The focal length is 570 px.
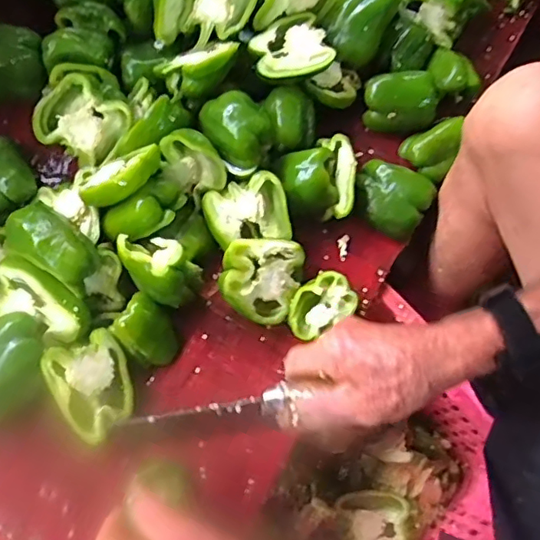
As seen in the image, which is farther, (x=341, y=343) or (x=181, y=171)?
(x=181, y=171)

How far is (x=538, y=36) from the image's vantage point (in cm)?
70.8

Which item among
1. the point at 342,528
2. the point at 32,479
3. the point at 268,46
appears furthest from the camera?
the point at 342,528

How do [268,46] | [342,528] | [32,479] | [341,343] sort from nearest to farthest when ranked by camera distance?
[341,343] → [32,479] → [268,46] → [342,528]

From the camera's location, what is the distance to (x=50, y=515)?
52.3 cm

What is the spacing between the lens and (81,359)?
51.5 centimetres

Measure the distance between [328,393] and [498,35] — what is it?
518mm

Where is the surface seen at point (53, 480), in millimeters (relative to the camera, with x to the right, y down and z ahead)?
(-202, 196, 528)

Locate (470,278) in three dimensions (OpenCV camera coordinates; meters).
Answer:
(0.206, 0.008, 0.582)

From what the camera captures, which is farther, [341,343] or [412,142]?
[412,142]

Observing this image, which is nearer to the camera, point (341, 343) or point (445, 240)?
point (341, 343)

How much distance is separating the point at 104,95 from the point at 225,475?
0.393 m

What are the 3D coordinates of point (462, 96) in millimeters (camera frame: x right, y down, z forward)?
(214, -193, 631)

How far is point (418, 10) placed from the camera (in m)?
0.655

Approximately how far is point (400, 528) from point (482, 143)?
43.6 cm

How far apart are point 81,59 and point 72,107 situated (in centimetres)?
5.7

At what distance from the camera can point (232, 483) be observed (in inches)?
20.64

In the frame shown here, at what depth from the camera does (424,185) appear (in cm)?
58.7

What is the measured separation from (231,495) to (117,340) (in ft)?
0.581

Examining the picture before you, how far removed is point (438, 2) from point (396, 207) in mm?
236

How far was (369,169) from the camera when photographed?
0.600 metres

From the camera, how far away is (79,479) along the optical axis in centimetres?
52.5

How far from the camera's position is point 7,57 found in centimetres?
59.0
